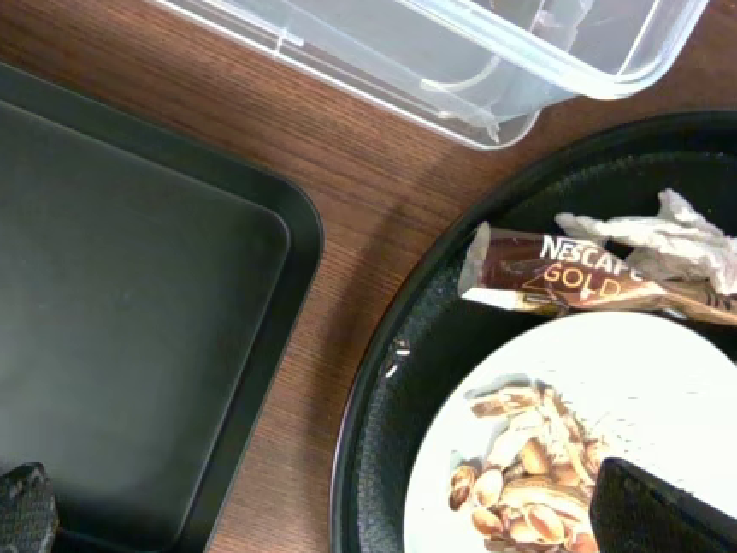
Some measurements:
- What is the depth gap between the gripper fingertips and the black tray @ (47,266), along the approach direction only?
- 14.7 cm
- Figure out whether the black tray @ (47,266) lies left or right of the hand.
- left
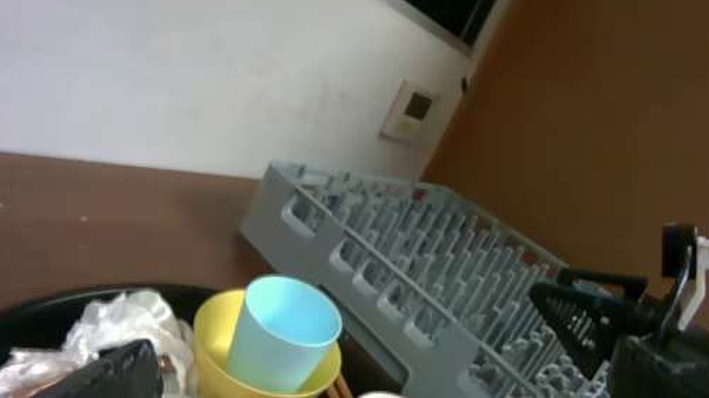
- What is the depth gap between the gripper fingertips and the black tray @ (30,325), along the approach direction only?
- 18.5 cm
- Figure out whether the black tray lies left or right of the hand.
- left
